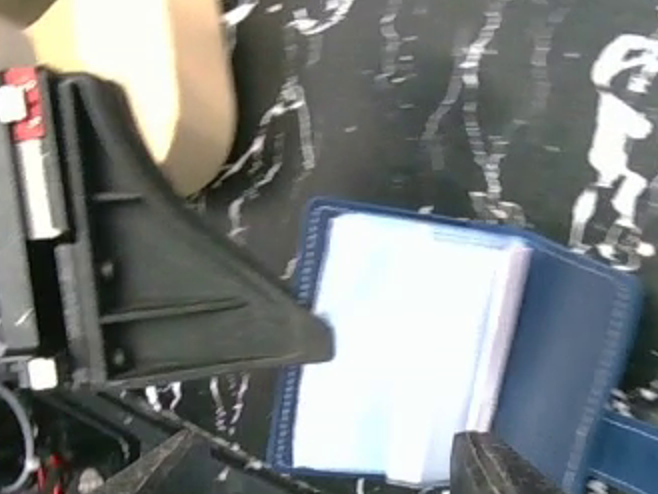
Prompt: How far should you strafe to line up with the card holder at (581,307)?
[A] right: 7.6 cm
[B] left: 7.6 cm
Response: [A]

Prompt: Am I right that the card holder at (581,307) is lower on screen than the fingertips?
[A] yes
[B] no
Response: [B]

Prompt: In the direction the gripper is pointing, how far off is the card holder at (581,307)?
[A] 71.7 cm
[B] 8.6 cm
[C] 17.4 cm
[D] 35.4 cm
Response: [B]

